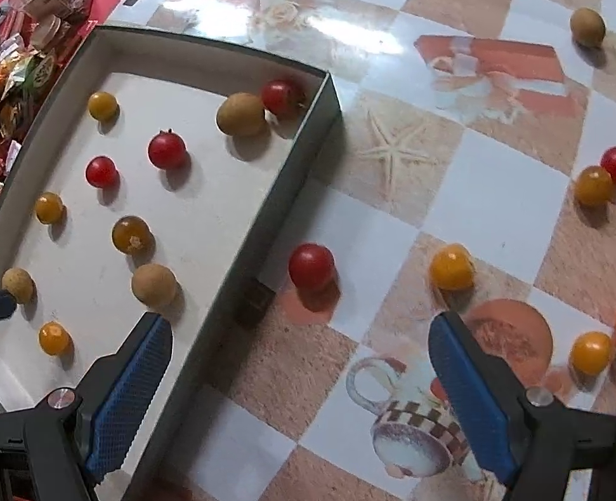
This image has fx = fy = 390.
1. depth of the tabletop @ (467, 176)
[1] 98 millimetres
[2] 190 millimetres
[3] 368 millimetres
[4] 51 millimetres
[2]
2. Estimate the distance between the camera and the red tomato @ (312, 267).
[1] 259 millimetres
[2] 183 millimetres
[2]
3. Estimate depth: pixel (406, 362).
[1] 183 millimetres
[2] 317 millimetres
[1]
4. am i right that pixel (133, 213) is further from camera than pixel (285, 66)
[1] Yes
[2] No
[1]
